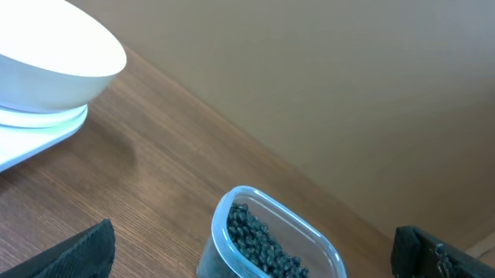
- The scale at [47, 55]: nearer than 50 cm to the end effector's fingertips?
- yes
